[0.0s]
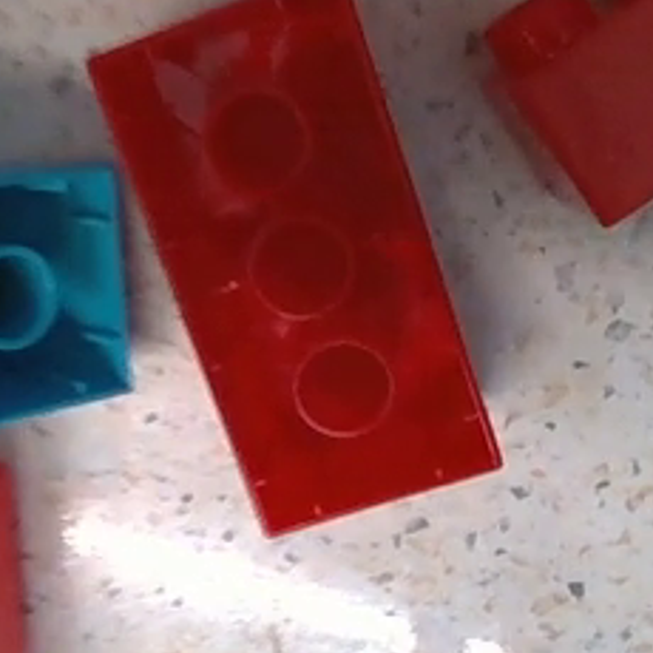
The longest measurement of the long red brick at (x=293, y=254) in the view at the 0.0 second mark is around 6.4 centimetres.
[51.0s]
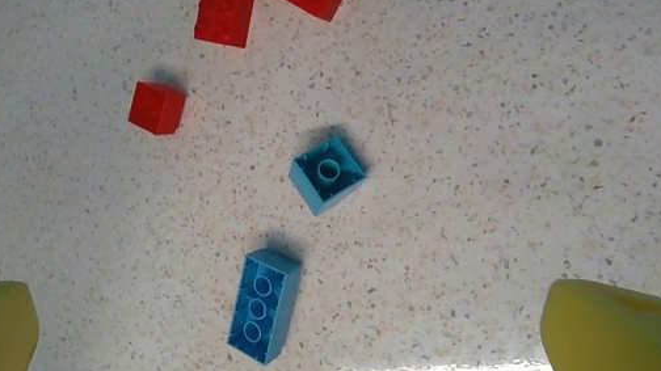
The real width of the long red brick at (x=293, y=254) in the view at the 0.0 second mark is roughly 3.2 centimetres.
